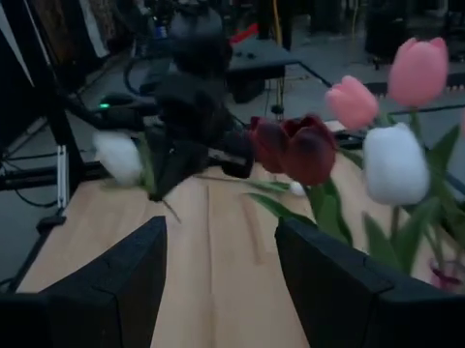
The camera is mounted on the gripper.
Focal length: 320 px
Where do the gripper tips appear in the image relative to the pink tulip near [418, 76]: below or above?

below

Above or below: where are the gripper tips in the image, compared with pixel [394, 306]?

above

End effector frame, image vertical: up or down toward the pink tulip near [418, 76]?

up

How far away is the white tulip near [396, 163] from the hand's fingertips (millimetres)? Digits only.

118

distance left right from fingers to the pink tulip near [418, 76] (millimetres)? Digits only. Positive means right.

143

